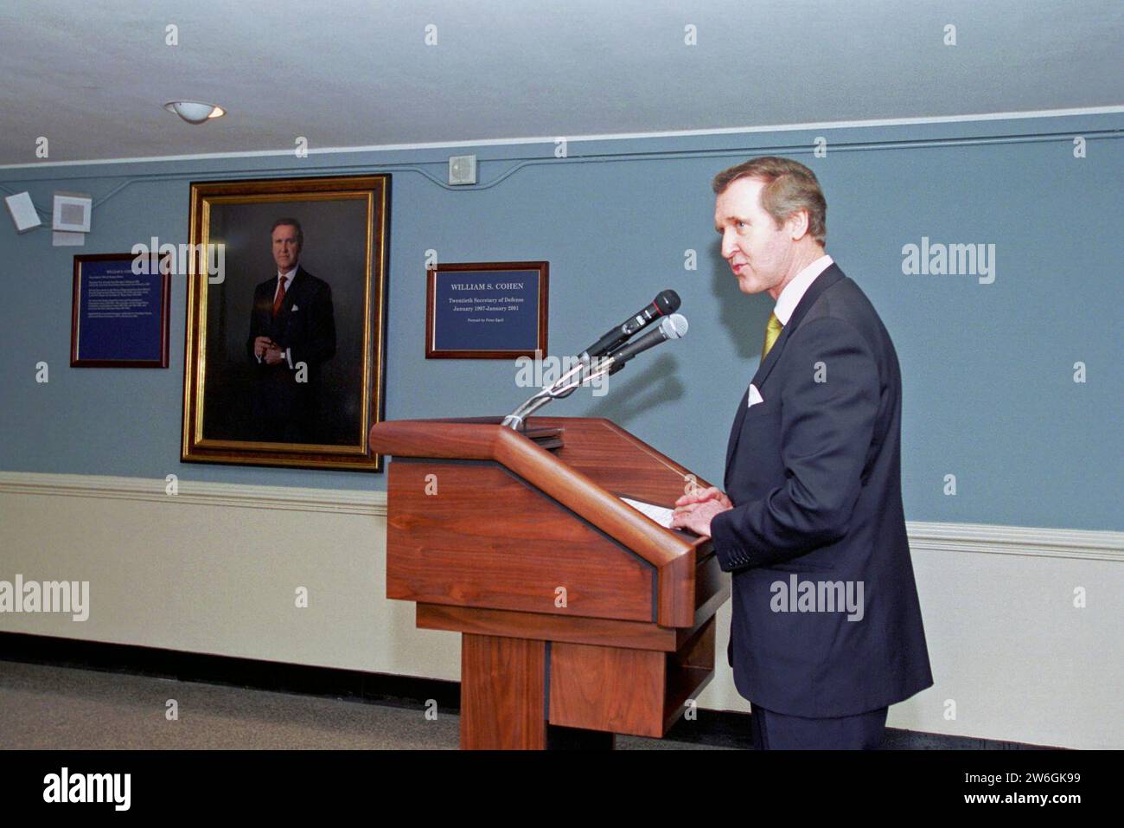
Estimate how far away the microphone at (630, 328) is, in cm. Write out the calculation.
Opposite edges: (580, 358), (677, 293)
Real size across the line of sight ≈ 23.2 cm
Size in pixels = √((677 - 580)² + (358 - 293)²) = 117 px
Focal length ≈ 980 px
Depth = focal length × real size / size in pixels = 980 × 23.2 / 117 = 194.3 cm
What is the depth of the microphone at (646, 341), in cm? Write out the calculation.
Opposite edges: (602, 365), (686, 320)
Real size across the line of sight ≈ 19.0 cm
Size in pixels = √((686 - 602)² + (365 - 320)²) = 95 px
Depth = focal length × real size / size in pixels = 980 × 19.0 / 95 = 196.0 cm
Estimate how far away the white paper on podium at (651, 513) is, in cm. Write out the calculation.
Opposite edges: (621, 499), (673, 512)
Real size across the line of sight ≈ 10.5 cm
Size in pixels = √((673 - 621)² + (512 - 499)²) = 54 px
Depth = focal length × real size / size in pixels = 980 × 10.5 / 54 = 190.6 cm
